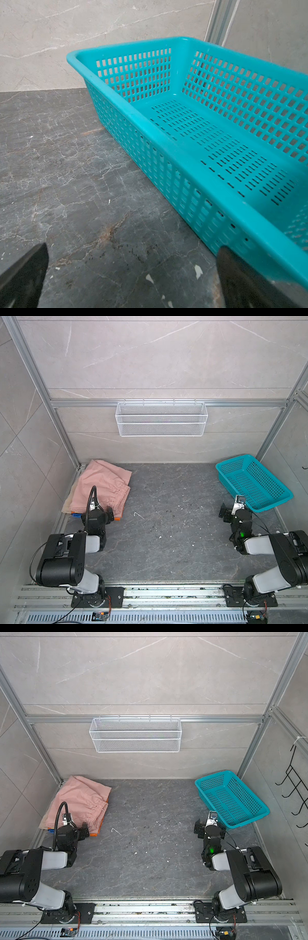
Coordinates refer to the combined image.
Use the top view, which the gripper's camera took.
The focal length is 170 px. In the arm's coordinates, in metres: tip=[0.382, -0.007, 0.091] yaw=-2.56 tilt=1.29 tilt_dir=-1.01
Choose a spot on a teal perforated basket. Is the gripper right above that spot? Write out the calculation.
Teal perforated basket: at (137, 125)
Going straight down, the gripper lands at: (127, 289)
Offset right in the picture ~ 0.003 m
Offset up in the picture ~ 0.082 m
Picture right, in the arm's axes = (cos(yaw), sin(yaw)) = (cos(-2.56), sin(-2.56)) = (-0.836, -0.549)
Picture up, in the arm's axes = (-sin(yaw), cos(yaw)) = (0.549, -0.836)
Move = offset right * picture right + offset up * picture up = 0.003 * (-0.836, -0.549) + 0.082 * (0.549, -0.836) = (0.043, -0.070) m
New position = tip + move = (0.382, -0.007) + (0.043, -0.070) = (0.425, -0.077) m
Length of the move = sqrt(0.043**2 + (-0.070)**2) = 0.082 m
Lined up (within 0.02 m)? 0.082 >= 0.02, so no
